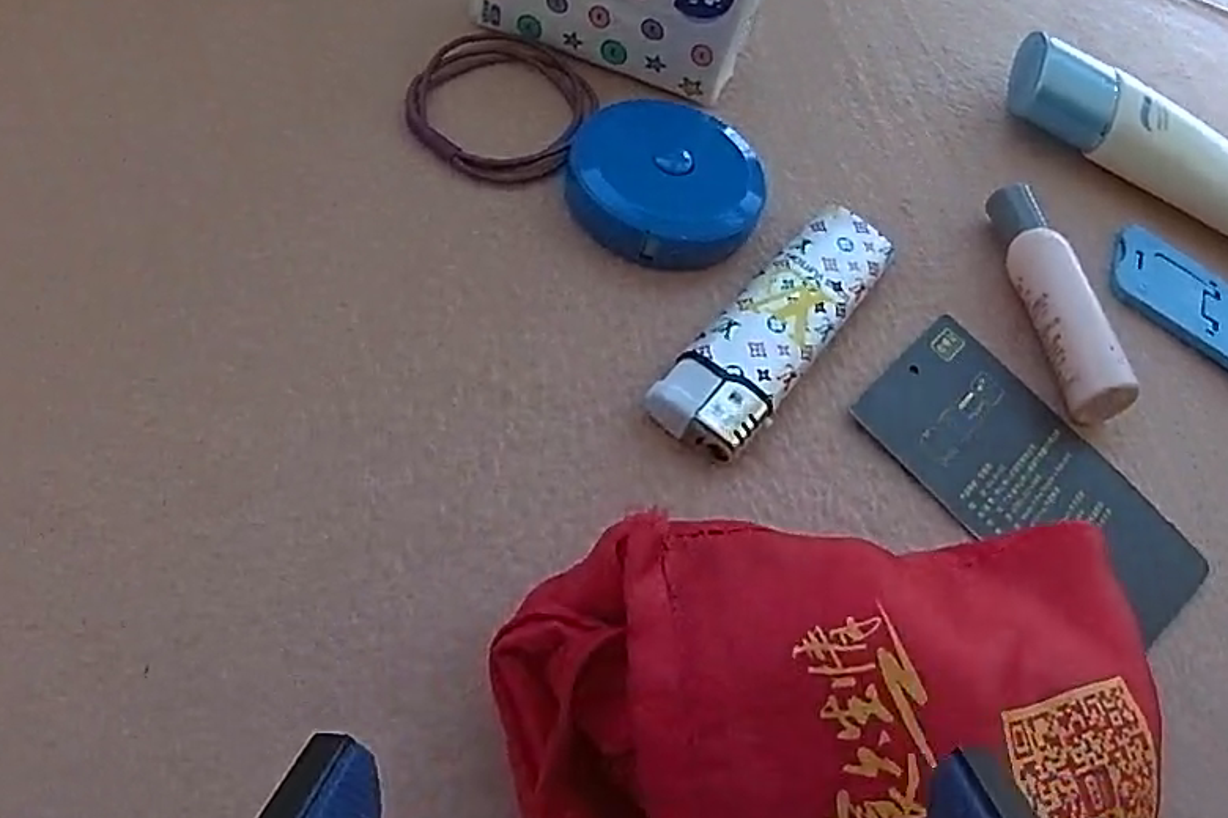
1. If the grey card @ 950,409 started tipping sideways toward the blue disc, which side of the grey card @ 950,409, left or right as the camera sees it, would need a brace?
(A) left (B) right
(A) left
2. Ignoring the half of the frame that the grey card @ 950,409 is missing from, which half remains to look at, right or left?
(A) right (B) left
(A) right
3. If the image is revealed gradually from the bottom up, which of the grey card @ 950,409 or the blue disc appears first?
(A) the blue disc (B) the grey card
(B) the grey card
